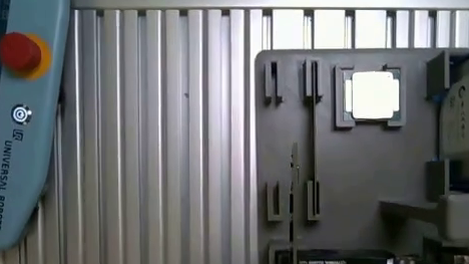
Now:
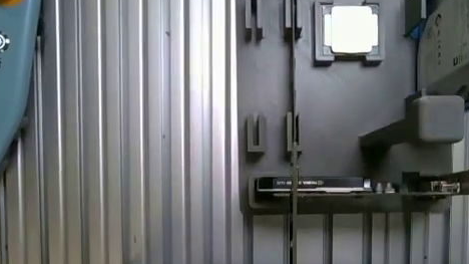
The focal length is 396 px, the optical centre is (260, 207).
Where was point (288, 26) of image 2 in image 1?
[308, 94]
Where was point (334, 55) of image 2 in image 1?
[355, 121]
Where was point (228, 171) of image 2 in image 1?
[248, 236]
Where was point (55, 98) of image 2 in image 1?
[75, 163]
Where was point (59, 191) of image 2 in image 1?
[79, 254]
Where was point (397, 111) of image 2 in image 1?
[418, 177]
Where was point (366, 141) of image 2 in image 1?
[387, 208]
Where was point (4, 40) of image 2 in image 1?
[26, 113]
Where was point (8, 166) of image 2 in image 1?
[29, 231]
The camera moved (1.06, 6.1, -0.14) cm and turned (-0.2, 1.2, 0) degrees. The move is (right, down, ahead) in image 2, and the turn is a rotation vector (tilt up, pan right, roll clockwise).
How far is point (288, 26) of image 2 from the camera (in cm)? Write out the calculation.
Same point in image 1: (308, 94)
Lens distortion: small
Without the rotation = (308, 94) rotated by (0.2, -1.2, 0) degrees = (300, 93)
Disparity in y = 93 - 26 = 67 px
Pixels from centre = 93 - 207 = -114 px
Depth = (focal length * move down - pixels from centre * move ahead) / disparity = (396 * 6.1 - (-114) * (-0.14)) / 67 = (2415.6 - 15.96) / 67 = 2399.64 / 67 = 35.8 cm
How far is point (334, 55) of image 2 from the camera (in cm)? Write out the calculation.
Same point in image 1: (355, 121)
Lens distortion: small
Without the rotation = (355, 121) rotated by (0.2, -1.2, 0) degrees = (346, 120)
Disparity in y = 120 - 55 = 65 px
Pixels from centre = 120 - 207 = -87 px
Depth = (focal length * move down - pixels from centre * move ahead) / disparity = (396 * 6.1 - (-87) * (-0.14)) / 65 = (2415.6 - 12.18) / 65 = 2403.42 / 65 = 37.0 cm
